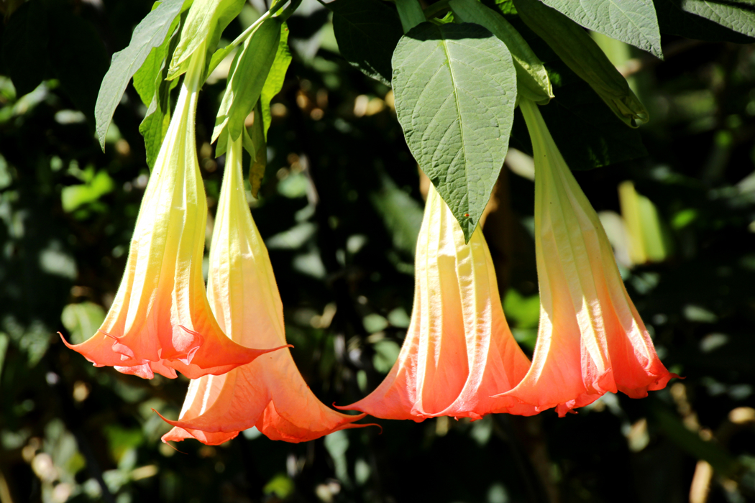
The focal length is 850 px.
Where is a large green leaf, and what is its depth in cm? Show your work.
Pixel: (456, 110)
Edge pixels: (444, 24), (470, 235)
Span in the image = √((470 − 444)² + (235 − 24)²) = 213 px
Real span ≈ 13.4 cm
Depth = focal length × real span ÷ span in the image = 850 × 13.4 ÷ 213 = 53.5 cm
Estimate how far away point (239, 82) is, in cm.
62.3
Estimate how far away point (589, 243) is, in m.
0.62
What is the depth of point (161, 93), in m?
0.65
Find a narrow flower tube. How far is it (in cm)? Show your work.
Pixel: (167, 270)
Edge pixels: (159, 371), (201, 46)
Span in the image = √((201 − 159)² + (371 − 46)²) = 328 px
Real span ≈ 22.9 cm
Depth = focal length × real span ÷ span in the image = 850 × 22.9 ÷ 328 = 59.3 cm
